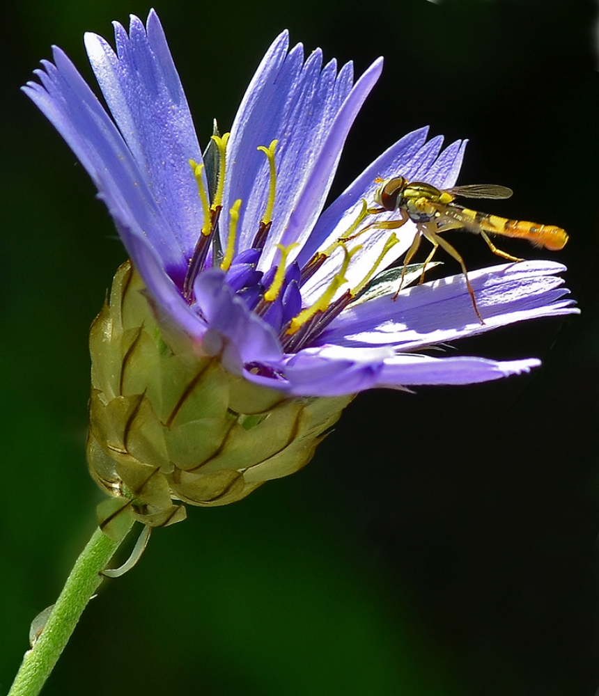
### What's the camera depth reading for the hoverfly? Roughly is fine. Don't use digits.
three inches

